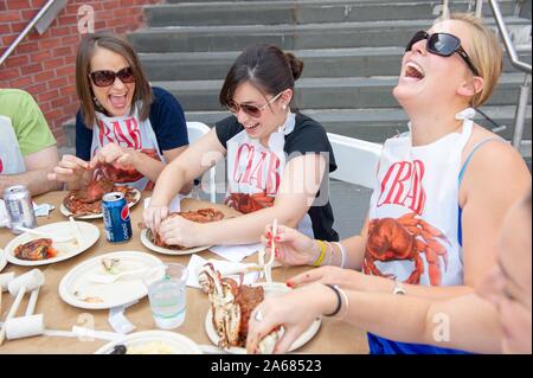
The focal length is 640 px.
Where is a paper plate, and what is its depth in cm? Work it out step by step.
Pixel: (268, 293)
Endpoints: (205, 326), (320, 318)
Size in the image = sqrt((320 - 205)**2 + (326 - 318)**2) = 115 px
Real size ~ 22.4 cm
Distance = focal length * real size / size in the image = 640 * 22.4 / 115 = 124.7 cm
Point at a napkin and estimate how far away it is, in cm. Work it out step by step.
Pixel: (217, 266)
Endpoints: (187, 268), (258, 274)
Size in the image = sqrt((258 - 187)**2 + (274 - 268)**2) = 71 px
Real size ~ 15.0 cm
Distance = focal length * real size / size in the image = 640 * 15.0 / 71 = 135.2 cm
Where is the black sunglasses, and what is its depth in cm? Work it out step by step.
Pixel: (443, 46)
Endpoints: (415, 34), (479, 72)
Size in the image = sqrt((479 - 415)**2 + (72 - 34)**2) = 74 px
Real size ~ 14.9 cm
Distance = focal length * real size / size in the image = 640 * 14.9 / 74 = 128.9 cm
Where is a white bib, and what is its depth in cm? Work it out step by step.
Pixel: (418, 210)
Endpoints: (408, 282), (429, 126)
Size in the image = sqrt((429 - 408)**2 + (282 - 126)**2) = 157 px
Real size ~ 32.7 cm
Distance = focal length * real size / size in the image = 640 * 32.7 / 157 = 133.3 cm
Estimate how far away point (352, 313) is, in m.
1.08
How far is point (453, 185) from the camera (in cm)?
125.5
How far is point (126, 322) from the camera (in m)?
1.18
